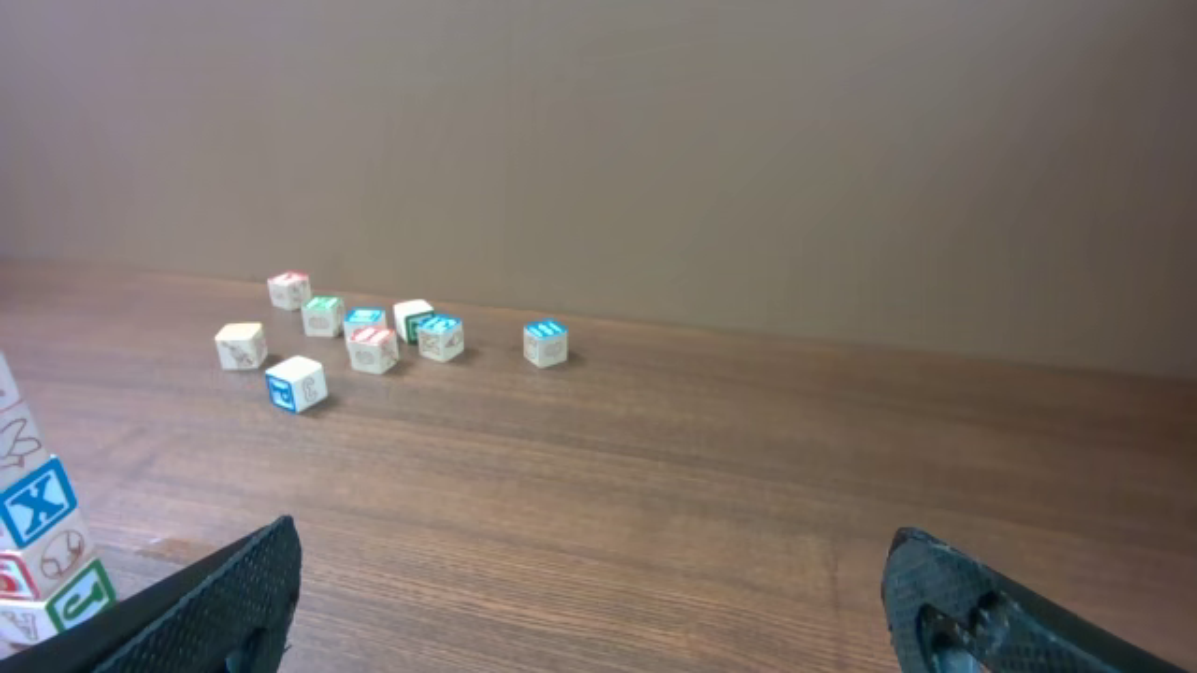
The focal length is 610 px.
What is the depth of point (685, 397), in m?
0.507
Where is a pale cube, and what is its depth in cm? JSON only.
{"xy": [296, 384], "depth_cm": 45.6}
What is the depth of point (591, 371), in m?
0.543
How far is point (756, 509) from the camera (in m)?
0.385
